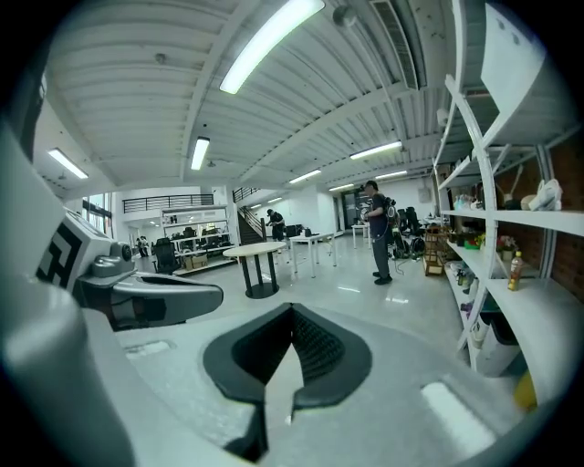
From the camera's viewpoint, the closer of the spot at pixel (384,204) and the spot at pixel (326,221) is the spot at pixel (384,204).
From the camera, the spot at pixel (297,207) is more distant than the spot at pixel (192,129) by 3.6 m.
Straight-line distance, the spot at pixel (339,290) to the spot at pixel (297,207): 3.7 m.
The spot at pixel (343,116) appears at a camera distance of 1.8 m.
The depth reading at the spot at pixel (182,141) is 1.8 m.
